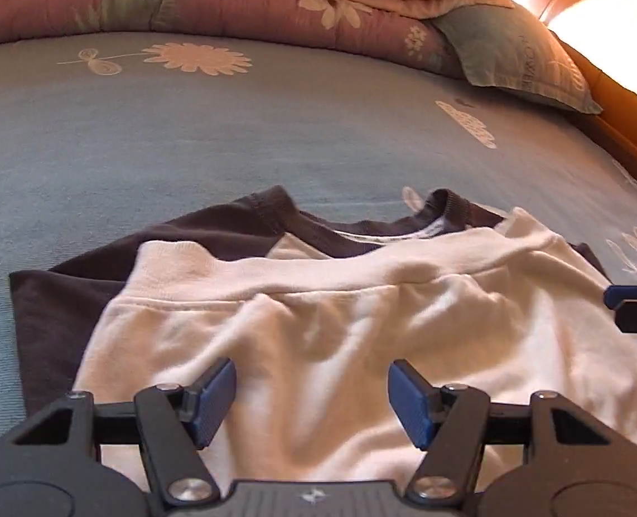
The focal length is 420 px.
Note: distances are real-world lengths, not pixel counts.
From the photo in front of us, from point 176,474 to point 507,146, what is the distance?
0.613 m

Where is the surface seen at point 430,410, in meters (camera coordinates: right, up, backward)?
(0.030, -0.040, -0.101)

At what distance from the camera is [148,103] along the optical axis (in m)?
0.368

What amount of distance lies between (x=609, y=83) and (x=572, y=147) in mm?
301

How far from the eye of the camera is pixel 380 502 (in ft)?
0.184

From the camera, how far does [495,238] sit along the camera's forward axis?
29.5 centimetres

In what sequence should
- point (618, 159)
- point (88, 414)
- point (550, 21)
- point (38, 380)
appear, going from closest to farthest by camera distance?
point (88, 414)
point (38, 380)
point (618, 159)
point (550, 21)

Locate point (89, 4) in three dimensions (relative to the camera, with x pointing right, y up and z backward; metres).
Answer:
(-0.352, 0.399, -0.485)

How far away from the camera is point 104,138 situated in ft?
1.004

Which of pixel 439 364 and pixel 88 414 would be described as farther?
pixel 439 364

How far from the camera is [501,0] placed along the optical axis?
0.741 metres

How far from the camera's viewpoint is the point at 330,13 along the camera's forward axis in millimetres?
653

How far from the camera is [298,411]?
6.68 inches

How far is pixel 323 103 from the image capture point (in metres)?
0.472

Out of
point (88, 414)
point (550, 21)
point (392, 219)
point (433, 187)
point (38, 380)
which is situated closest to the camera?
point (88, 414)

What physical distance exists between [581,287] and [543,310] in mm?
66

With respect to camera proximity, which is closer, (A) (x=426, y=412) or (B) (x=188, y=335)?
(A) (x=426, y=412)

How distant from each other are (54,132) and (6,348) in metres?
0.219

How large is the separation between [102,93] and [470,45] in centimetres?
67.1

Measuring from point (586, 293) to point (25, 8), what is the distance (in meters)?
0.804

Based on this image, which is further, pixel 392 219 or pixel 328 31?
pixel 328 31

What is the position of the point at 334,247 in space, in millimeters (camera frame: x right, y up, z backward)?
(10, 7, -272)

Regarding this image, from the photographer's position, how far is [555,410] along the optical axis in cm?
8.1
